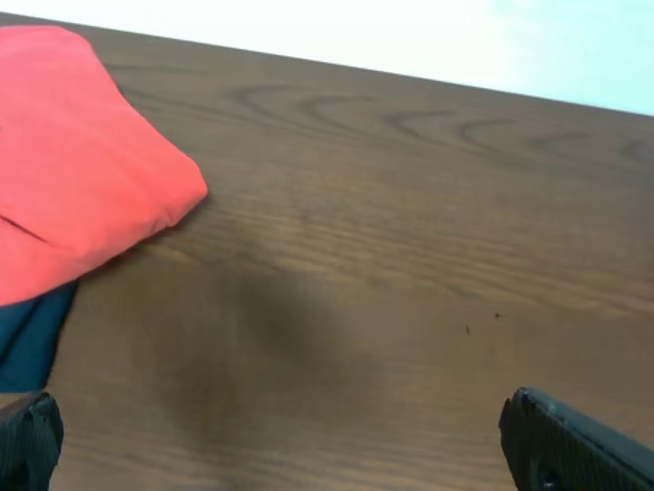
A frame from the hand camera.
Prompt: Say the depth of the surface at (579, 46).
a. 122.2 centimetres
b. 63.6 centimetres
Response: b.

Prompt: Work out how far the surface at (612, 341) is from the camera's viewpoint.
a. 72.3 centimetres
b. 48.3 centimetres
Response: b.

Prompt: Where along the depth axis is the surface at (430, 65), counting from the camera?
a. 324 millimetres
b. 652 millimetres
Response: b.

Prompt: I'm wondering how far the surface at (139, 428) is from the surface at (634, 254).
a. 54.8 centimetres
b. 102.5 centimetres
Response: a.

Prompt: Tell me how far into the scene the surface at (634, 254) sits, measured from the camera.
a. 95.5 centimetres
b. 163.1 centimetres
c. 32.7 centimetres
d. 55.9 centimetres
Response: d.

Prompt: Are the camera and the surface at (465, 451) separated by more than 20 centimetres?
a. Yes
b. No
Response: a.

